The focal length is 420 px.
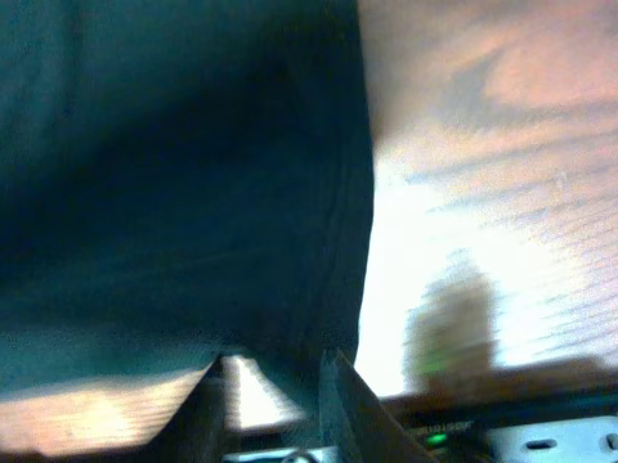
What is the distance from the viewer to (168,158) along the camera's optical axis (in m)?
0.273

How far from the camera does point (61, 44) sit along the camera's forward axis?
258 mm

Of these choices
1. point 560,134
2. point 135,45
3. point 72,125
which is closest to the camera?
point 560,134

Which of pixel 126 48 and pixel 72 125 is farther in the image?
pixel 72 125

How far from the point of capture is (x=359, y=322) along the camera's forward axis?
28.7 centimetres

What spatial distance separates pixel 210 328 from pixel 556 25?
276mm

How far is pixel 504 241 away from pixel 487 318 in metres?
0.051

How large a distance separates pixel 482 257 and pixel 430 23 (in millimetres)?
136

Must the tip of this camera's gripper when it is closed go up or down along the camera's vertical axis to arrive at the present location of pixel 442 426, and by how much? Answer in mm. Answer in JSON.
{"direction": "down", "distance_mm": 92}

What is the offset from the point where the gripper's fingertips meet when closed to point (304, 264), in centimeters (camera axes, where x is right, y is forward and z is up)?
(0.4, 18.0, 1.3)

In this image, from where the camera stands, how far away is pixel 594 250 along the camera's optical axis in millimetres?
242

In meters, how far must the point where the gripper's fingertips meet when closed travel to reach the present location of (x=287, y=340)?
0.207

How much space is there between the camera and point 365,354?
0.962ft

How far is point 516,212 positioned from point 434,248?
4.9cm

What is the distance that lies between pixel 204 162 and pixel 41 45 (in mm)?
135

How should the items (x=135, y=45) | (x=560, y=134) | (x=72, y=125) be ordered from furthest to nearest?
(x=72, y=125), (x=135, y=45), (x=560, y=134)

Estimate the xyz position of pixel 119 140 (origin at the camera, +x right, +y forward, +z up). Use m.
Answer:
(-0.130, 0.275, 0.062)

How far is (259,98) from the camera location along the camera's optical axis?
0.818 ft

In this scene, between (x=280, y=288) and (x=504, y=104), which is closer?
(x=504, y=104)

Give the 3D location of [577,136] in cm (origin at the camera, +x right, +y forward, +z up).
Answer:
(14.0, 22.8, 4.9)

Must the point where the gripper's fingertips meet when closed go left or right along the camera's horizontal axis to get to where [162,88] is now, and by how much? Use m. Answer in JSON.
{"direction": "left", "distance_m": 0.085}

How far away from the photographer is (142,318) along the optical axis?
0.305 metres

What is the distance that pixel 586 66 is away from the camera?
0.218m

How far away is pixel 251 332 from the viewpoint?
301 mm

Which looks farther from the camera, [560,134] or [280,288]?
[280,288]

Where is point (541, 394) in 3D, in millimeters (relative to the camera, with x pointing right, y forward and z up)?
(146, 273, -103)

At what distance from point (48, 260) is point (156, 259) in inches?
3.68
